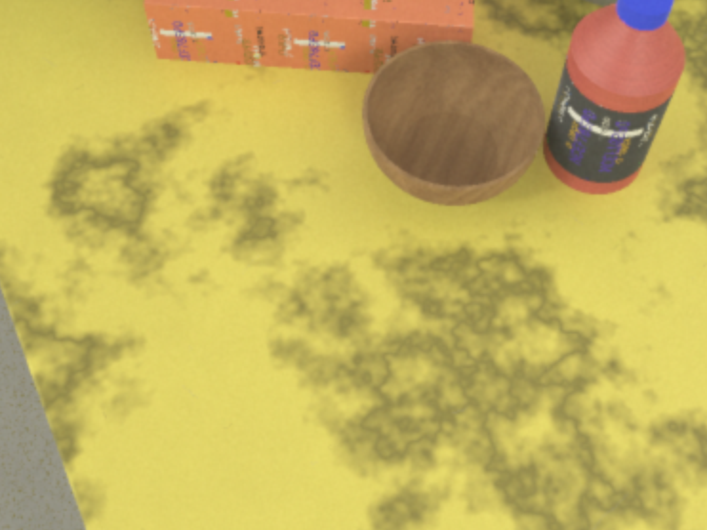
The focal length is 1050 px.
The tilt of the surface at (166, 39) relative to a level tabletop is 90°.
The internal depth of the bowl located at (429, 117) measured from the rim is 0.047 m.
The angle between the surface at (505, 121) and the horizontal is 49°.
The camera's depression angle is 63°.
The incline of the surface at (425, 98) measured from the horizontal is 46°.
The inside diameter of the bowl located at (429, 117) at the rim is 0.112 m.
